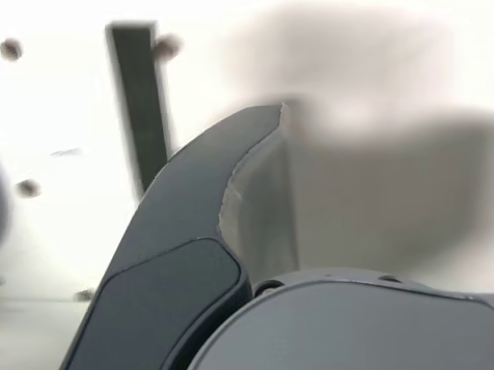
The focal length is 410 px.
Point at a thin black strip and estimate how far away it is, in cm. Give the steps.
Location: (129, 39)
Opposite edges: (125, 109), (162, 103)
Size in the image = √((162 - 125)² + (109 - 103)²) = 37 px
True size ≈ 1.6 cm
Depth = focal length · true size / size in the image = 410 · 1.6 / 37 = 17.7 cm
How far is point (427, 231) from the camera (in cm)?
20.0
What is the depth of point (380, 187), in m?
0.189
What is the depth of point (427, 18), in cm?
15.6
